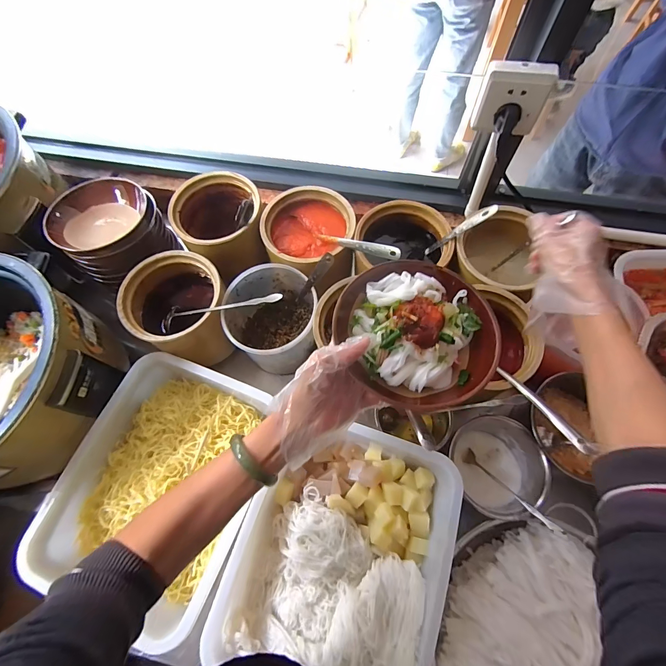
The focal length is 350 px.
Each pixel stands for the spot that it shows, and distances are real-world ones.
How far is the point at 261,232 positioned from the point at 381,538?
1.678 ft

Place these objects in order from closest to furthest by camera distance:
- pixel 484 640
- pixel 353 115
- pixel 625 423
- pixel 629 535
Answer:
1. pixel 629 535
2. pixel 625 423
3. pixel 484 640
4. pixel 353 115

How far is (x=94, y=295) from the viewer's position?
739mm

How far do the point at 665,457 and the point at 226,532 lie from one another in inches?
18.77

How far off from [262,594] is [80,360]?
0.411 metres

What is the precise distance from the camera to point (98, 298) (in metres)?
0.743

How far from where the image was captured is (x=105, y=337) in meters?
0.592

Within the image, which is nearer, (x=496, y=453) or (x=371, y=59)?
(x=496, y=453)

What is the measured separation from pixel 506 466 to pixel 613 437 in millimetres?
289

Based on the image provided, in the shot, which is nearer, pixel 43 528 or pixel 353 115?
pixel 43 528

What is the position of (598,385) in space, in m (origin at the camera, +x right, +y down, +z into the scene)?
(0.258, 0.051, 0.336)

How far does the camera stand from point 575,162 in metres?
0.941

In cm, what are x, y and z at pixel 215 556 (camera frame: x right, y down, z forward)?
(-15.3, 29.2, 45.1)

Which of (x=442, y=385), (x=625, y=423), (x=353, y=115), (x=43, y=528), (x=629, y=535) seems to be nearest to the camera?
(x=629, y=535)

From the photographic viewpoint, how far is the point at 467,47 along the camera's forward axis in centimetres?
143.0

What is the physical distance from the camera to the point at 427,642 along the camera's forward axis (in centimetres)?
41.1

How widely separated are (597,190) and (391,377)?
99.3 cm

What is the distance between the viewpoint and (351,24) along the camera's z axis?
2018 mm

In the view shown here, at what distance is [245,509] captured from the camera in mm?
479

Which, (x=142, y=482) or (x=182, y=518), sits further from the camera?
(x=142, y=482)

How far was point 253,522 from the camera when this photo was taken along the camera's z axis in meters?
0.464

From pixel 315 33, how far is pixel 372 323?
8.691 feet

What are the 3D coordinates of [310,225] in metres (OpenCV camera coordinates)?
(-0.041, -0.196, 0.629)
